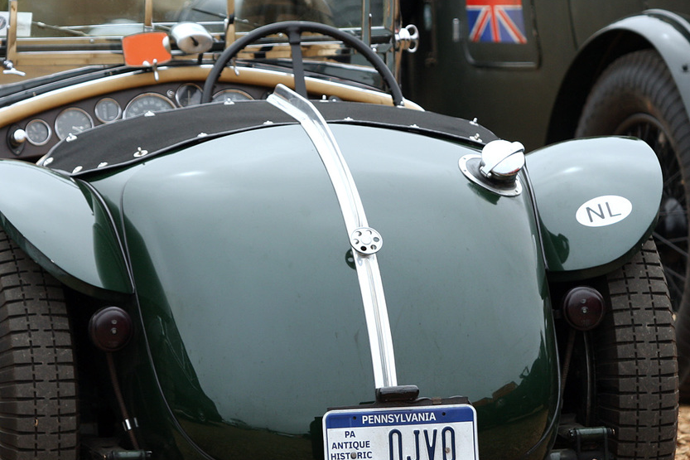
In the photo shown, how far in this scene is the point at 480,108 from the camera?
14.4 meters

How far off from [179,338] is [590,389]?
107 centimetres

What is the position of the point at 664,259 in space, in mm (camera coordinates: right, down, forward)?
(1191, 111, 11427)

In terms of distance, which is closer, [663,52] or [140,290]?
[140,290]

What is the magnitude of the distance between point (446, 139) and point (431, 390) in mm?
1171

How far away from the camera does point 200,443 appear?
6505mm

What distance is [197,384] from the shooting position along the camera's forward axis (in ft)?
21.3

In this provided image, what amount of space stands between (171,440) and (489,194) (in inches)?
40.5

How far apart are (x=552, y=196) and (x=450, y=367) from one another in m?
0.85

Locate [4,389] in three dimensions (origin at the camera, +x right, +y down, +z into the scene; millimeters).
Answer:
(-736, 346, 6599)

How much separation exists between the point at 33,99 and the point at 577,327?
2.53 metres

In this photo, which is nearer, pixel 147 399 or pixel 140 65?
pixel 147 399

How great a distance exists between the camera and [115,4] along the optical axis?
9731mm

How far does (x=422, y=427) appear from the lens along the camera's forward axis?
6481mm

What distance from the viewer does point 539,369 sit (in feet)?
22.1

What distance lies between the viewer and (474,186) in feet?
23.3

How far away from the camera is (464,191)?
23.1 feet

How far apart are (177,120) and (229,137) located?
0.36 meters

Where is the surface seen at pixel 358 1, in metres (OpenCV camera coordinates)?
(0.04, -0.73, 9.76)

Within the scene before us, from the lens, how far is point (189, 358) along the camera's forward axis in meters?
6.53

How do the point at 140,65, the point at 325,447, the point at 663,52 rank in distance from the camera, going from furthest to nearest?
the point at 663,52
the point at 140,65
the point at 325,447

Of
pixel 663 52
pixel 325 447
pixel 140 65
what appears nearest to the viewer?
pixel 325 447

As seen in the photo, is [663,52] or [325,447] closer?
[325,447]
